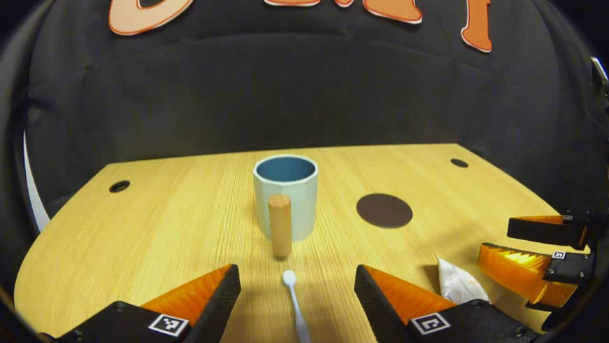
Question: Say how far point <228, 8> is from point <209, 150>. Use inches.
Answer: Roughly 15.6 in.

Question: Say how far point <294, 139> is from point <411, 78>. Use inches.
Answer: Roughly 14.0 in.

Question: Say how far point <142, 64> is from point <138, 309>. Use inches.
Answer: Roughly 21.9 in.

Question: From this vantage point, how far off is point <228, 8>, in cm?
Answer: It's 32.7 cm away.

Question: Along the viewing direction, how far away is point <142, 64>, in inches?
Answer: About 14.2 in from the camera.

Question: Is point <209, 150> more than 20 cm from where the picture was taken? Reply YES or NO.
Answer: YES

